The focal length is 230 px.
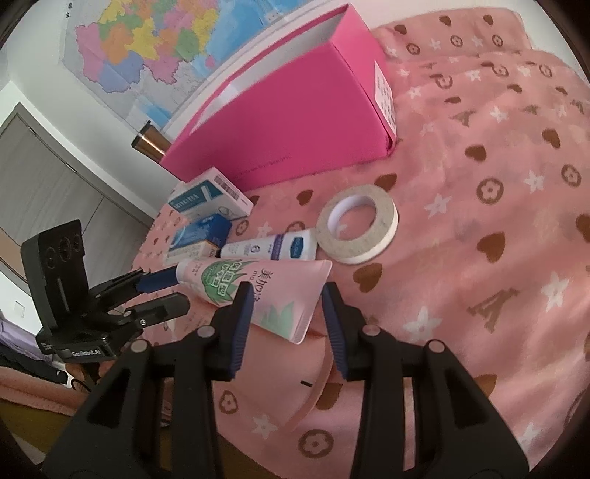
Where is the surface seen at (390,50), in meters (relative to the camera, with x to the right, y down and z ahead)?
(0.159, -0.276, 0.235)

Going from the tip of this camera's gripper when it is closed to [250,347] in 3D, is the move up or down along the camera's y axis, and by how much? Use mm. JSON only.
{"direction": "down", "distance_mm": 44}

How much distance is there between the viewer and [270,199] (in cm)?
24.3

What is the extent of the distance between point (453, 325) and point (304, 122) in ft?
0.55

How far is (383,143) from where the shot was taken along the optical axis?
0.518 ft

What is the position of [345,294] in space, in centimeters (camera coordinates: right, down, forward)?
(3.6, 3.8, 13.0)

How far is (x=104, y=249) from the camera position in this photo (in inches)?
43.29

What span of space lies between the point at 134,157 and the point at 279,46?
93.0 centimetres

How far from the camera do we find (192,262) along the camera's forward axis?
18.6 centimetres

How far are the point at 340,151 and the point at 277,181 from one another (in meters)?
0.09

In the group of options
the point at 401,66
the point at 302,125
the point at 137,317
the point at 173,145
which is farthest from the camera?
the point at 173,145

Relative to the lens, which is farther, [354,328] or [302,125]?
[302,125]

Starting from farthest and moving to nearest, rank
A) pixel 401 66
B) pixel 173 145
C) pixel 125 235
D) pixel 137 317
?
pixel 125 235 → pixel 173 145 → pixel 401 66 → pixel 137 317

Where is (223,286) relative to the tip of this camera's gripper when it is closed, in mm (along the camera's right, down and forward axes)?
(-44, 1, 19)

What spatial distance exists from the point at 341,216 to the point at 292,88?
10.0 centimetres

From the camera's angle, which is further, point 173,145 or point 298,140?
point 173,145

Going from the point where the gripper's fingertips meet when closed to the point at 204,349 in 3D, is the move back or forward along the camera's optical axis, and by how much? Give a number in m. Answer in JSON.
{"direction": "back", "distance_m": 0.061}

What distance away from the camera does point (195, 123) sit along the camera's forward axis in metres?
0.33

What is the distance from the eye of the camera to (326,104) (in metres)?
0.14

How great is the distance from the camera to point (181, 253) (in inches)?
10.10

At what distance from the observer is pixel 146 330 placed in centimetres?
27.3

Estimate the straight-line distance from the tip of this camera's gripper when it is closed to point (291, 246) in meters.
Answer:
0.05

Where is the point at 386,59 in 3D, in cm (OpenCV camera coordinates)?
(15.1, -25.9, 24.4)

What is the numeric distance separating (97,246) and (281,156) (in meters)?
1.47

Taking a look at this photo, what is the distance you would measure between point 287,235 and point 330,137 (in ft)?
0.28

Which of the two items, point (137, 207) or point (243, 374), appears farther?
point (137, 207)

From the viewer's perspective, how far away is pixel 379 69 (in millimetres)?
169
